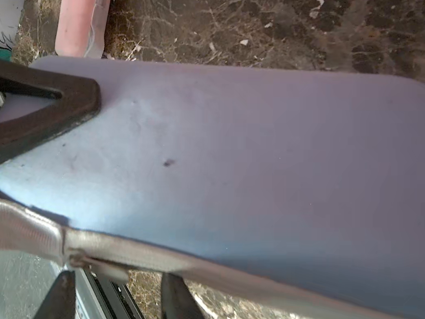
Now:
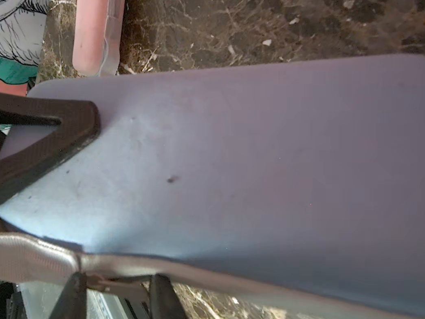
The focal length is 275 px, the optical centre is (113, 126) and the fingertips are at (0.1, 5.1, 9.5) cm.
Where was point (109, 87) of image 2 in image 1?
[112, 69]
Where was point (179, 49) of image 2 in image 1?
[163, 42]
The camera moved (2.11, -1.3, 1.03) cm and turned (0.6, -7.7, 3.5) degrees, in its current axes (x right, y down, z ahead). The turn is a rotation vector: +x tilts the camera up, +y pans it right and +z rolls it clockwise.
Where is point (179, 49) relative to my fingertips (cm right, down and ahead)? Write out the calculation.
Same point in image 1: (163, 42)
Lens distortion: small
With the camera's turn undone = (163, 42) rotated by (-0.6, 7.7, -3.5) degrees = (197, 38)
Disparity in x = 197 − 179 = 18 px
Pixels from centre = 197 − 113 = 84 px
Depth = (focal length × move right − pixels from centre × move ahead) ÷ disparity = (275 × 2.11 − 84 × 1.03) ÷ 18 = (580.25 − 86.52) ÷ 18 = 493.73 ÷ 18 = 27.4 cm
Right of the camera ≈ 6.6 cm
Down from the camera ≈ -7.2 cm
From the fingertips = (right, down, depth) − fingertips = (6.6, -7.2, 27.4) − (0.1, 5.1, 9.5) = (6.5, -12.3, 17.9) cm
Between the fingers? no
